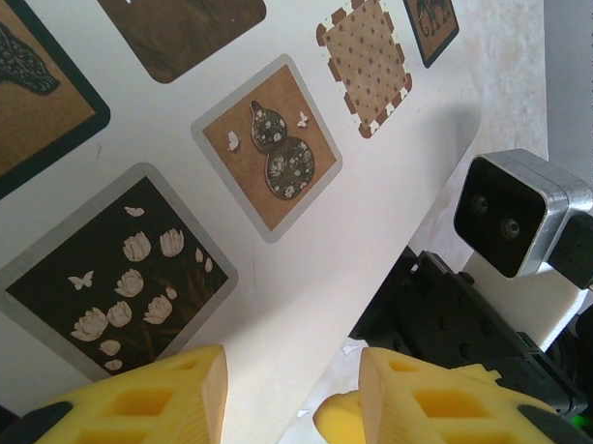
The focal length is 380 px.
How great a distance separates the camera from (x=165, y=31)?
8.2 cm

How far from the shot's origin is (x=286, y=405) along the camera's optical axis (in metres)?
0.11

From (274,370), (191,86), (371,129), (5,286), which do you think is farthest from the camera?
(371,129)

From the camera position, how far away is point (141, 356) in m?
0.08

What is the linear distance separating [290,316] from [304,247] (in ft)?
0.07

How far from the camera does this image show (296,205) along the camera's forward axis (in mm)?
110

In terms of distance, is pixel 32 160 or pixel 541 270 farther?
pixel 541 270

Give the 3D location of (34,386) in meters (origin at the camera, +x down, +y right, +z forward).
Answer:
(0.030, -0.049, 0.069)

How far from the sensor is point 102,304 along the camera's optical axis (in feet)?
0.25

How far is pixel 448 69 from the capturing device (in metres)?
0.16

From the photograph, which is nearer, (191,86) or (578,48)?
(191,86)

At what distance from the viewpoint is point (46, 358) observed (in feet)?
0.23

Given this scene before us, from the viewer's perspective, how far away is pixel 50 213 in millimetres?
69

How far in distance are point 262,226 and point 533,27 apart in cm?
53.1

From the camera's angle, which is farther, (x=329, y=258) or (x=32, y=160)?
(x=329, y=258)

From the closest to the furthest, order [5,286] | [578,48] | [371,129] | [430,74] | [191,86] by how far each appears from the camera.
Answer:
[5,286], [191,86], [371,129], [430,74], [578,48]

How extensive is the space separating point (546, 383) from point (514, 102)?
38.9 cm

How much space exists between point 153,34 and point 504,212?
5.44 inches

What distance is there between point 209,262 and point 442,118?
0.12 m

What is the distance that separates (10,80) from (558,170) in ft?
0.56

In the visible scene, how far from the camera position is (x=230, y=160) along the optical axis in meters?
0.10

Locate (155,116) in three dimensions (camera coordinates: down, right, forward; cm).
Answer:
(-2.3, -3.0, 8.1)

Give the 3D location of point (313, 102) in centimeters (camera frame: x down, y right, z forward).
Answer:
(-3.5, 0.5, 11.2)
